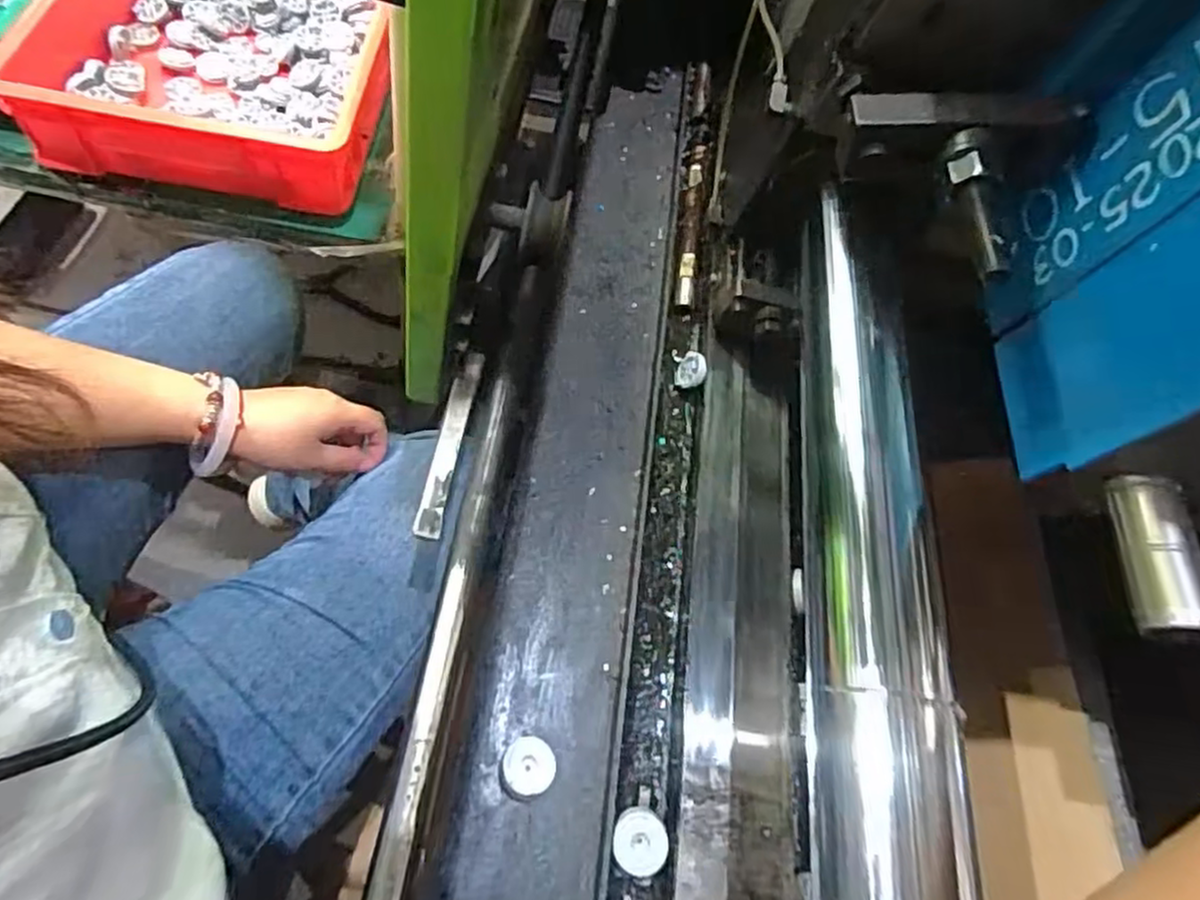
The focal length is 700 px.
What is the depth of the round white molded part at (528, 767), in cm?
39.2
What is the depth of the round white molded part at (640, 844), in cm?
38.2
